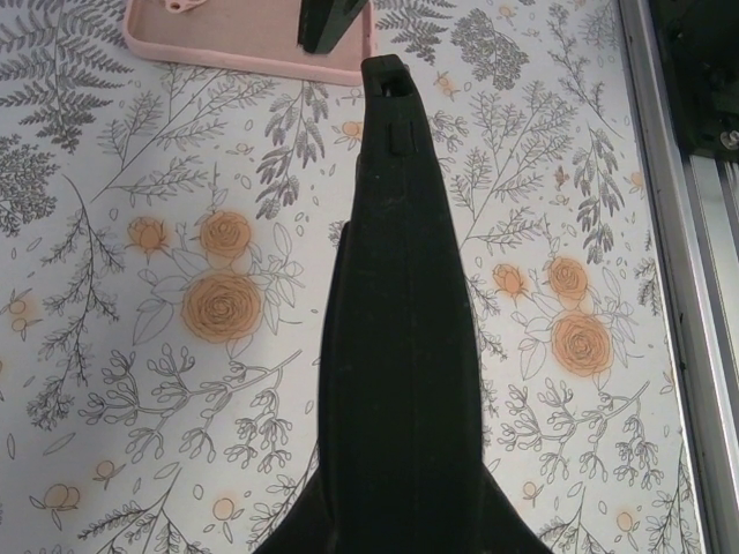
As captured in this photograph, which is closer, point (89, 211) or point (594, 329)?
point (89, 211)

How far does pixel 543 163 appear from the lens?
33.2cm

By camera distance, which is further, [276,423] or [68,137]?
[68,137]

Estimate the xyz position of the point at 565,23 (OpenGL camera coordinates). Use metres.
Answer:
(0.156, 0.201, -0.386)

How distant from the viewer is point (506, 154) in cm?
32.9

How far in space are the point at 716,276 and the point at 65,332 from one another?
38.5cm

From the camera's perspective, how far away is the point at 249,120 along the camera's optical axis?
0.304 meters

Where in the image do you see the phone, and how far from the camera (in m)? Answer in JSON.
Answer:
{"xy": [397, 345], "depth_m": 0.051}

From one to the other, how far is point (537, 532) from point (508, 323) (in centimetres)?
10.9

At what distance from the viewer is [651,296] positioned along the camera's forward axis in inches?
12.17

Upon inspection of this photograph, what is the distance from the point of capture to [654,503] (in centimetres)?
26.1

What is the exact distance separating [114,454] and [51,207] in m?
0.131

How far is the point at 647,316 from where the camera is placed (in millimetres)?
303

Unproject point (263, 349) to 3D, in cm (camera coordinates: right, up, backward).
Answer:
(-5.3, -3.7, -25.7)

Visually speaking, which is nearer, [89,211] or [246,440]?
[246,440]

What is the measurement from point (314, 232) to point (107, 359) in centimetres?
12.1

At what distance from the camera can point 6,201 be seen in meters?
0.262

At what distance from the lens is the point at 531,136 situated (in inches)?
13.31
